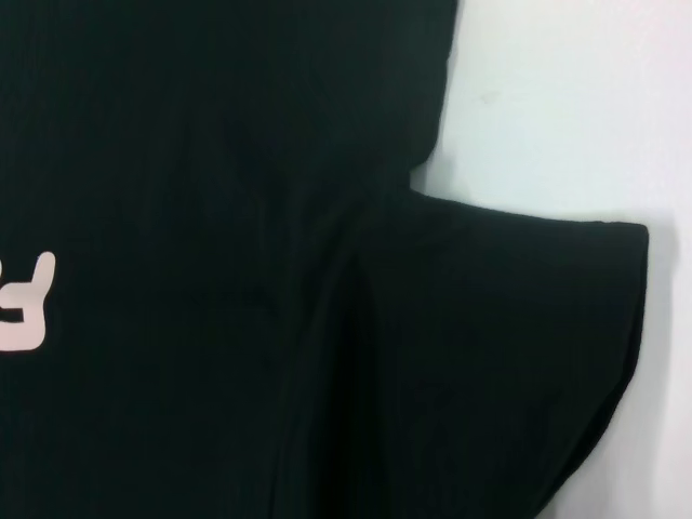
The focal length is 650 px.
**Pixel (423, 487) vs pixel (364, 36), which is nearer the lens? Answer in a sentence.**
Measured from the camera, the closer of pixel (423, 487) and pixel (364, 36) is pixel (423, 487).

**Kindly provide the distance between pixel (364, 36) and pixel (609, 41). Answer in a sentence.**
The actual distance between pixel (364, 36) and pixel (609, 41) is close to 10cm.

**At what distance from the camera does pixel (327, 120) appear? Tell me briefly.**
The estimated depth of pixel (327, 120) from the camera is 27cm.

**How distant is pixel (640, 188) from pixel (423, 487)? Tell me briefly.**
Pixel (423, 487) and pixel (640, 188) sit about 12cm from each other.

**How far into the scene is pixel (244, 443), counting from the camera? Tell me briefly.**
Measured from the camera, pixel (244, 443) is 25cm away.

**Next, the distance between pixel (507, 56) and pixel (327, 120). Answer in a sentence.**
The segment joining pixel (507, 56) and pixel (327, 120) has a length of 7cm.

**What is the distance between the camera and pixel (640, 188)? Tell me briefly.**
Pixel (640, 188) has a depth from the camera of 21cm.

**pixel (507, 56) further than 37cm from cam
Write 1 for yes and 0 for no.**
0

